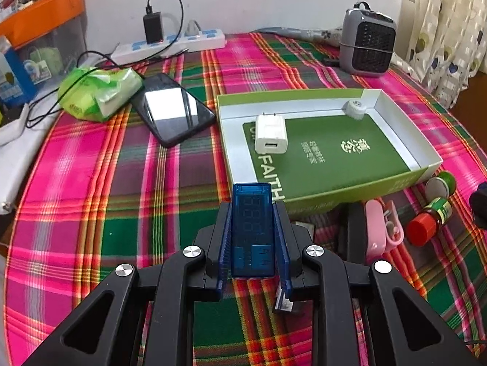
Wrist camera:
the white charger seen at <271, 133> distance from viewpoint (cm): 22
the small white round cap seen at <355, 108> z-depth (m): 0.27
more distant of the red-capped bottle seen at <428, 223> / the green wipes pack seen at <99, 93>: green wipes pack
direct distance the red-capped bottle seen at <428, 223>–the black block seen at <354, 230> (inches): 3
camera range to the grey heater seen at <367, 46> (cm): 33
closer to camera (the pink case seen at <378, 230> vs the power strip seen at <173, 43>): pink case
